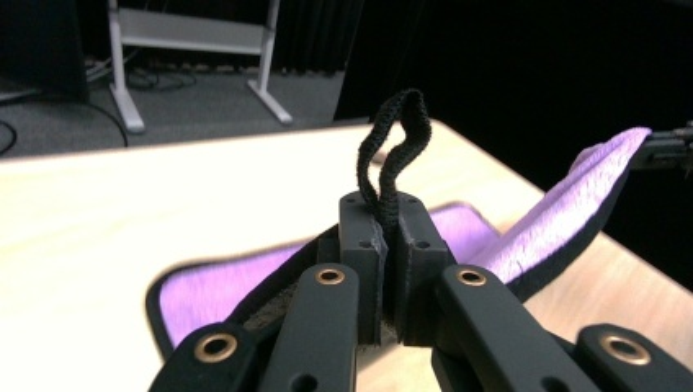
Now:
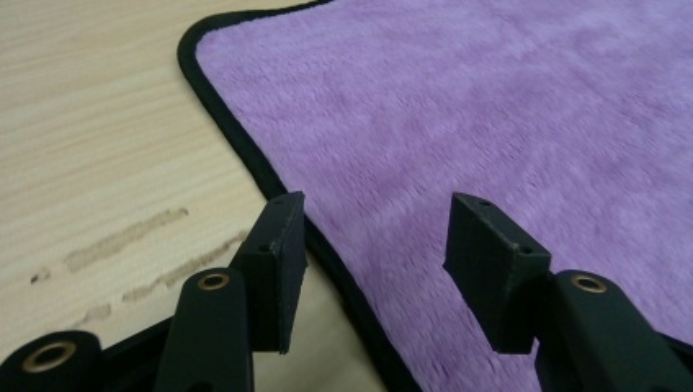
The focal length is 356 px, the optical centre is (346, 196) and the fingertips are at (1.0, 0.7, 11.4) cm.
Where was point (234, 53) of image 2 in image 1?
[189, 298]
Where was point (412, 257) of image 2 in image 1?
out of view
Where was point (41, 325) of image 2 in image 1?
out of view
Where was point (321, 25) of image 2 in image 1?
[256, 274]
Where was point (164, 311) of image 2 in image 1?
out of view
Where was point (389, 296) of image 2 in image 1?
out of view
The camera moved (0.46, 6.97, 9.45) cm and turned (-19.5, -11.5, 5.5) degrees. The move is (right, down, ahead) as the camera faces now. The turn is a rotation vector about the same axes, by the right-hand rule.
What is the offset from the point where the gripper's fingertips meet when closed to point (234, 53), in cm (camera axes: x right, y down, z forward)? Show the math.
Same point in image 1: (189, 298)
Lens distortion: small
Without the rotation = (189, 298) rotated by (19.5, 11.5, -5.5) degrees = (277, 181)
Disparity in y = 181 - 53 = 128 px
Pixels from centre = 181 - 196 = -15 px
Depth = (focal length * move down - pixels from centre * move ahead) / disparity = (356 * 6.97 - (-15) * 9.45) / 128 = (2481.32 - (-141.75)) / 128 = 2623.07 / 128 = 20.5 cm
Right of the camera = (x - centre x) * depth / focal length = (234 - 346) * 20.5 / 356 = -6.4 cm
Down from the camera = (y - centre y) * depth / focal length = (53 - 196) * 20.5 / 356 = -8.2 cm
Offset = (right, down, depth) - fingertips = (-6.4, -8.2, 20.5) - (1.0, 0.7, 11.4) = (-7.4, -8.9, 9.1) cm
Between the fingers? no
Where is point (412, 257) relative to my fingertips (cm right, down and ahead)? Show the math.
Same point in image 1: out of view, so can't triangulate
Depth by eye ~ 14.3 cm
Right of the camera = (x - centre x) * depth / focal length = (412 - 346) * 14.3 / 356 = 2.7 cm
Down from the camera = (y - centre y) * depth / focal length = (257 - 196) * 14.3 / 356 = 2.5 cm
Offset = (right, down, depth) - fingertips = (2.7, 2.5, 14.3) - (1.0, 0.7, 11.4) = (1.7, 1.8, 2.9) cm
Between the fingers? no
